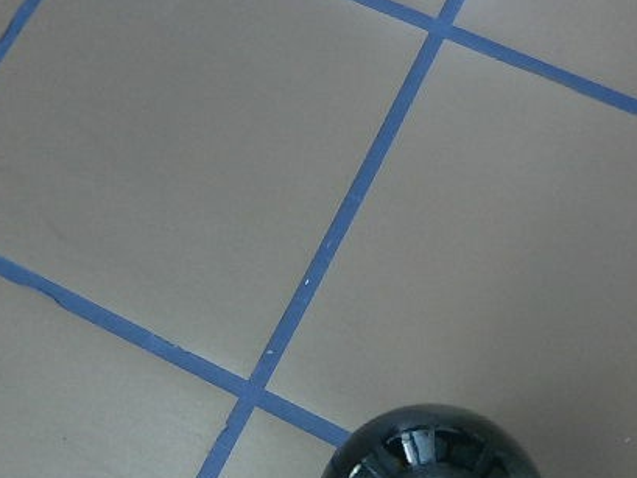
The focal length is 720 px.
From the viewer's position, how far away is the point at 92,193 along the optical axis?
434 mm

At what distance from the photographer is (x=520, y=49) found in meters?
0.422

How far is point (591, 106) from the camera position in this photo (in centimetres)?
40.6

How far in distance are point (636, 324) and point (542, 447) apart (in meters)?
0.083

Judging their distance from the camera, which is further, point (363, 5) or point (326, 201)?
point (363, 5)

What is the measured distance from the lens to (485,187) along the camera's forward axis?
15.81 inches

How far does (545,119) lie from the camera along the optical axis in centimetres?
40.8

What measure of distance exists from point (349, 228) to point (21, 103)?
0.711ft

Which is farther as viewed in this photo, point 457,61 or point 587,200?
point 457,61

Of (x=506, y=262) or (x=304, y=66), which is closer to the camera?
(x=506, y=262)

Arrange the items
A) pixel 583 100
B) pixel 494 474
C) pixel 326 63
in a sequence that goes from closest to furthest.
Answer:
1. pixel 494 474
2. pixel 583 100
3. pixel 326 63

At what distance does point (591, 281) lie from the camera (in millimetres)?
379

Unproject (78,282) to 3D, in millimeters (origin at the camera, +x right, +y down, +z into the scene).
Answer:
(-134, 25, 420)

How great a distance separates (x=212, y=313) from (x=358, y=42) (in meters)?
0.183

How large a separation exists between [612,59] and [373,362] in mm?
225

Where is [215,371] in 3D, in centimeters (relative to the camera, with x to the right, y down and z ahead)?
(-5.5, 7.2, 39.5)

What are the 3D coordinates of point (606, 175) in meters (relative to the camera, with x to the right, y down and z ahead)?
(0.162, -0.036, 0.394)

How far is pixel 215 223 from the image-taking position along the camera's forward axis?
1.372 feet

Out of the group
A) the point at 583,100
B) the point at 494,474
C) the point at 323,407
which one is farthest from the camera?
the point at 583,100

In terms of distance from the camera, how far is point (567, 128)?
0.404 m

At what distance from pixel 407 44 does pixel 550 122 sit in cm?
9.8

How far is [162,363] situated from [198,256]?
0.062m

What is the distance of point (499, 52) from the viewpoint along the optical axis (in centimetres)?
42.3
